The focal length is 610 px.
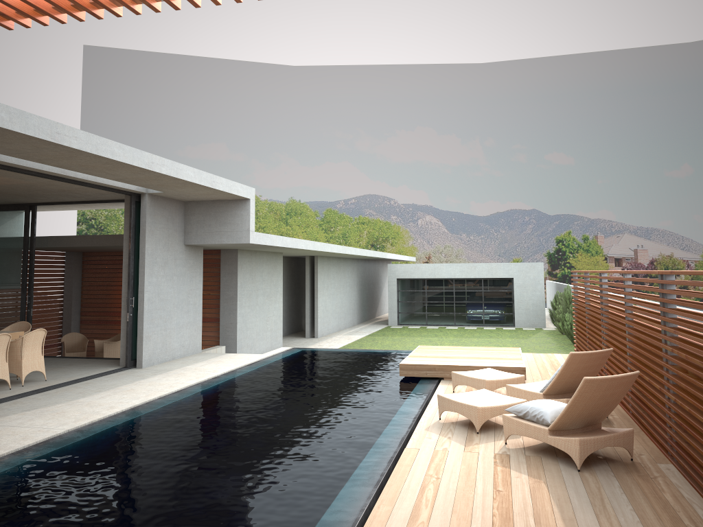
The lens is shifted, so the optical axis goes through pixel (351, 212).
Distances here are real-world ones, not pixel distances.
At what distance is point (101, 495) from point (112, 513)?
44 centimetres

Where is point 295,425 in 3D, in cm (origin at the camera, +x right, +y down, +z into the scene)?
(-65, 246, 701)

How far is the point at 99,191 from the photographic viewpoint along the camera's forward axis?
11.2m

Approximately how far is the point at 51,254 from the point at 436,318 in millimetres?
16425

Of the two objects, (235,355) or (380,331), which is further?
(380,331)

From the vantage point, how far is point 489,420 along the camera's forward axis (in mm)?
7109

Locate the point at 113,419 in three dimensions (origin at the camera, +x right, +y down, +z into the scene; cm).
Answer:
(-288, 251, 734)

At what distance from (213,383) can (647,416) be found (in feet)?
20.7

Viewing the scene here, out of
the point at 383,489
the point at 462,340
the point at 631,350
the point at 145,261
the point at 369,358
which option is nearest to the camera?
the point at 383,489

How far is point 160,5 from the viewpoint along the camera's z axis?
3086mm

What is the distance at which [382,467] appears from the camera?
17.9ft

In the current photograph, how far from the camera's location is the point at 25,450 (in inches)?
240

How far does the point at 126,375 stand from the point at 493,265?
1901 cm

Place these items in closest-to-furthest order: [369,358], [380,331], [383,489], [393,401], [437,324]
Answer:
[383,489], [393,401], [369,358], [380,331], [437,324]

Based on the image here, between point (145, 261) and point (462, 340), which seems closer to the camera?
point (145, 261)

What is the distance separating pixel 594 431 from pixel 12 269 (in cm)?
1205

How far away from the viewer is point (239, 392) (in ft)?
29.4

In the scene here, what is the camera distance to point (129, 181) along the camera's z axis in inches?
396

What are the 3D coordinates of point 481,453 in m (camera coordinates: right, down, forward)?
(1.26, 2.32, 5.85)

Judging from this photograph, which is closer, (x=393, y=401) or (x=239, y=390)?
(x=393, y=401)

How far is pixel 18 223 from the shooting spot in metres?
13.1

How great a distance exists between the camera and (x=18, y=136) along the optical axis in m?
6.70

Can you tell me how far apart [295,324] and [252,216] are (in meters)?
12.3
